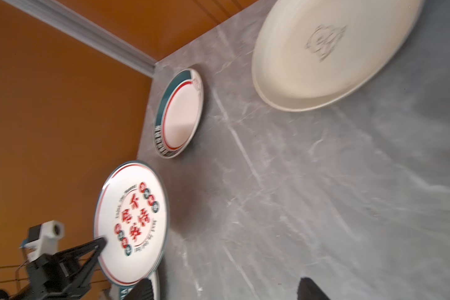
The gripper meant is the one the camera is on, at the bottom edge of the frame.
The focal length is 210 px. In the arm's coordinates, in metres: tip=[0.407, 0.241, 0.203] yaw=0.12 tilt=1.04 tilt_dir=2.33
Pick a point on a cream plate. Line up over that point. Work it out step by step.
Cream plate: at (333, 46)
Where the gripper would land: (349, 258)
Offset right in the image ~ 0.024 m (measured in the arm's xy plane; from this camera angle, the point appears left of the landing spot)
Offset up in the image ~ 0.240 m
Image right, in the arm's axes = (cos(yaw), sin(yaw)) = (cos(0.12), sin(0.12)) = (0.993, 0.120)
Image up, in the arm's axes = (-sin(yaw), cos(yaw)) = (-0.120, 0.993)
Move = offset right * image right + offset up * image up = 0.024 * (0.993, 0.120) + 0.240 * (-0.120, 0.993) = (-0.005, 0.241) m
New position = tip + move = (0.407, 0.241) + (-0.005, 0.241) = (0.402, 0.482) m
Distance to move = sqrt((-0.005)**2 + 0.241**2) = 0.241 m
Lined up before the move (within 0.02 m)? 0.241 >= 0.02, so no
